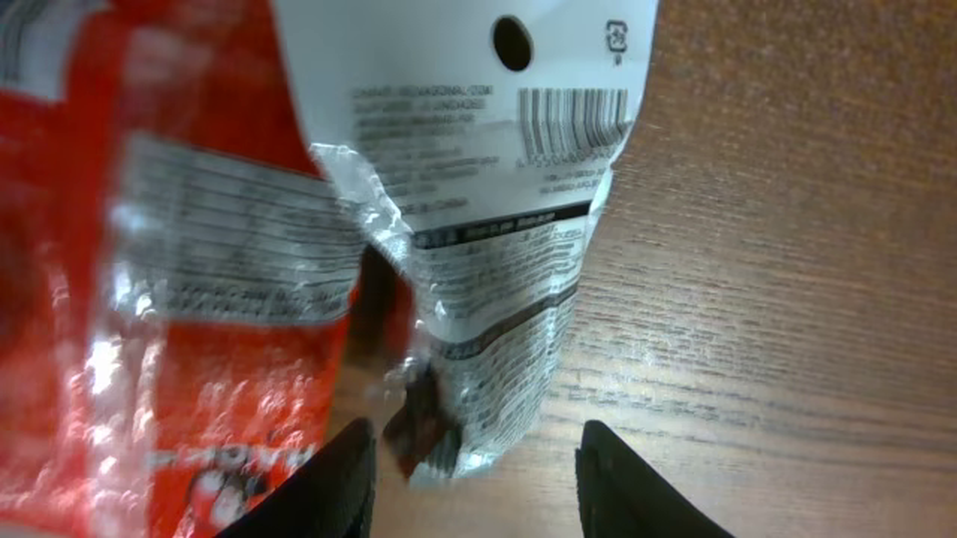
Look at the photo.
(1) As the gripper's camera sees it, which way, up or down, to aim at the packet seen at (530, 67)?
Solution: Up.
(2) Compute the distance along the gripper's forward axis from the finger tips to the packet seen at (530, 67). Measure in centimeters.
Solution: About 1.3cm.
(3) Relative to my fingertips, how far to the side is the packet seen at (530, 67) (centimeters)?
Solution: Right 0.9cm.
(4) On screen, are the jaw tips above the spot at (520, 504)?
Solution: Yes.
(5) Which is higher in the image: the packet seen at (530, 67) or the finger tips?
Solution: The packet seen at (530, 67).
